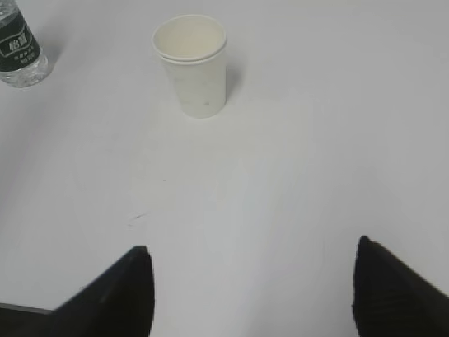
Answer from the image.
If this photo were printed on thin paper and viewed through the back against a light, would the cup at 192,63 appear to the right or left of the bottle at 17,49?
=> left
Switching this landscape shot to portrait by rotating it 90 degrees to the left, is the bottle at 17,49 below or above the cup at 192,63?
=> below
